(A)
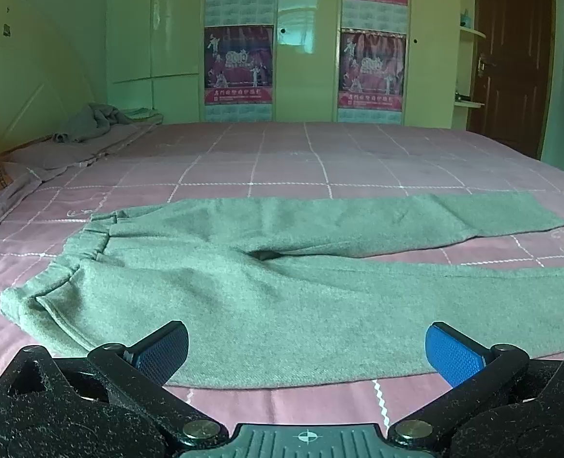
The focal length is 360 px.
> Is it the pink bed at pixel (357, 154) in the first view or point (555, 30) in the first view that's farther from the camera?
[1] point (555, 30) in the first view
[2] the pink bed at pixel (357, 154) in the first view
[1] point (555, 30) in the first view
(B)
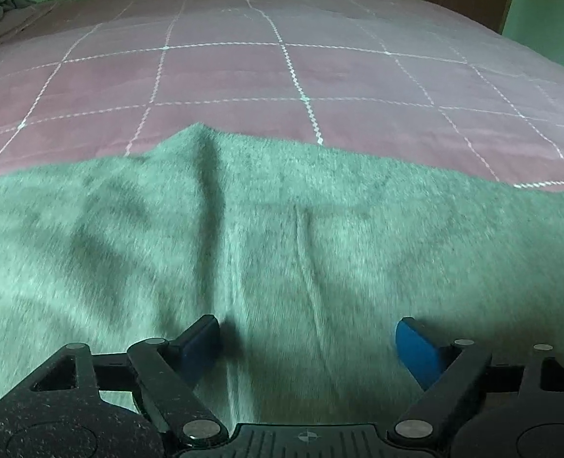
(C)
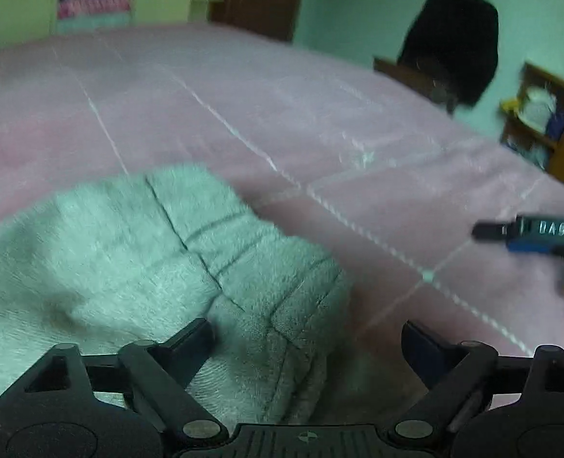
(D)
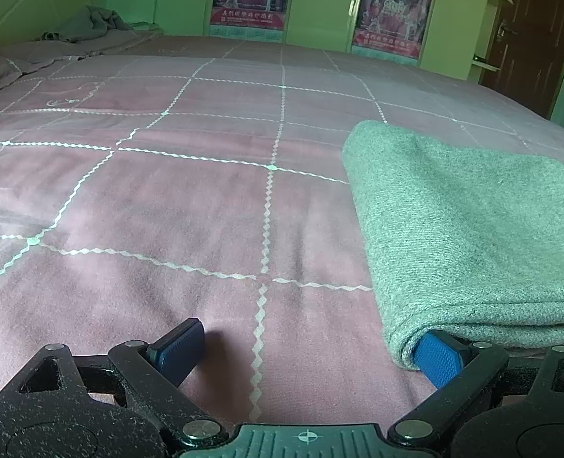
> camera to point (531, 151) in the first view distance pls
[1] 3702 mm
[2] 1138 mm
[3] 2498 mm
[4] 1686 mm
[3] 2498 mm
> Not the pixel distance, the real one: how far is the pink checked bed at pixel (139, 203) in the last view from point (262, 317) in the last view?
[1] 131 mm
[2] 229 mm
[1] 131 mm
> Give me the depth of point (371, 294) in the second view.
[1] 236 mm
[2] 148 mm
[2] 148 mm
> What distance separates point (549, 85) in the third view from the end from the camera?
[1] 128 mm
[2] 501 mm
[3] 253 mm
[2] 501 mm
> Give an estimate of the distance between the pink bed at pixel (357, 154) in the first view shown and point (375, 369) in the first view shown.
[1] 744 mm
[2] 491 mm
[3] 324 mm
[1] 744 mm
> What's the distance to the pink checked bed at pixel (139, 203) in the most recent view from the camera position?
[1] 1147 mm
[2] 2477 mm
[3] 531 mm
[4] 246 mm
[4] 246 mm
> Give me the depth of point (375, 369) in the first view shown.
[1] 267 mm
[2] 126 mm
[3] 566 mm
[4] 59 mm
[1] 267 mm
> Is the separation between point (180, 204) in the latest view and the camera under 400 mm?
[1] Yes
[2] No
[1] Yes
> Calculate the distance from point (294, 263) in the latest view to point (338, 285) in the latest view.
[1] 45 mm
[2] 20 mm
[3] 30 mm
[3] 30 mm
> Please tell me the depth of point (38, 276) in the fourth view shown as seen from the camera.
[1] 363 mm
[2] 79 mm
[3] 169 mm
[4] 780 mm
[3] 169 mm
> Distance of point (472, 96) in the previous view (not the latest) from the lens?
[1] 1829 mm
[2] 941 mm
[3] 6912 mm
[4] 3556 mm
[1] 1829 mm
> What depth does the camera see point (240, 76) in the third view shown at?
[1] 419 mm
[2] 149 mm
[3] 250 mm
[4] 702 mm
[4] 702 mm
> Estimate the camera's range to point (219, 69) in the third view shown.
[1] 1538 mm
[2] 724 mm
[2] 724 mm
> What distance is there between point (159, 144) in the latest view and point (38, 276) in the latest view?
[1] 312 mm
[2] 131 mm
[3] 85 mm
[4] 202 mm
[4] 202 mm
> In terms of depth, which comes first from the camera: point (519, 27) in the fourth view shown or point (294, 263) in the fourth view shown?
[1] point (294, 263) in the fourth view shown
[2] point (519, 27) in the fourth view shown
[1] point (294, 263) in the fourth view shown
